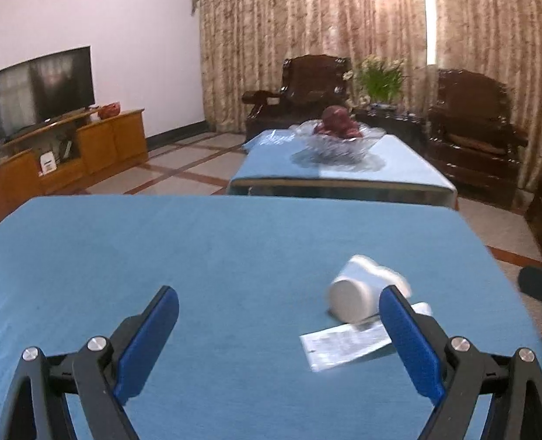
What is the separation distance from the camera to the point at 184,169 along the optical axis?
7.600 feet

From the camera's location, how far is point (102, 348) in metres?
0.063

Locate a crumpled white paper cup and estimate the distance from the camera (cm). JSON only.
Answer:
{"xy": [359, 290], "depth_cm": 25.5}

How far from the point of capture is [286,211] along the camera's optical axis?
490mm

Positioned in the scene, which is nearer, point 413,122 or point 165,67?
point 413,122

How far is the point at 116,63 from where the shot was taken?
2304 millimetres

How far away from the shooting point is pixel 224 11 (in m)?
2.802

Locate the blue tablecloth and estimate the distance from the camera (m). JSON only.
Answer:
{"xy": [190, 265], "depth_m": 0.368}

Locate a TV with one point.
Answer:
(44, 88)

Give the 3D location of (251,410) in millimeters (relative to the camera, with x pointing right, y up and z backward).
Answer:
(-18, -164, -189)

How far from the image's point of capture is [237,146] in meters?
2.935

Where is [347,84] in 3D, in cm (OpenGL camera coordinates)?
(76.2, 135.8, -238.5)

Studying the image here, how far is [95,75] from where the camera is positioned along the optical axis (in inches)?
84.12

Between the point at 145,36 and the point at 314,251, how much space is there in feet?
11.576

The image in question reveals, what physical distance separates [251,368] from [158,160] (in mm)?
2849

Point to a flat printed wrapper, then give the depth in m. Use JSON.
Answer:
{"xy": [343, 344], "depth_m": 0.244}

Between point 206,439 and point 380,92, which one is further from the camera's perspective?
point 380,92

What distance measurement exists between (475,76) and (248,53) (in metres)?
2.644

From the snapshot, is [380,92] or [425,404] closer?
[425,404]

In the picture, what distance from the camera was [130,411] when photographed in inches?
6.94

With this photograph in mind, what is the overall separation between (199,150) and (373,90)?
6.286 ft

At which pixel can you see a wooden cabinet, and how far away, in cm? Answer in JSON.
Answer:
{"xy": [62, 170], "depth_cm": 189.3}
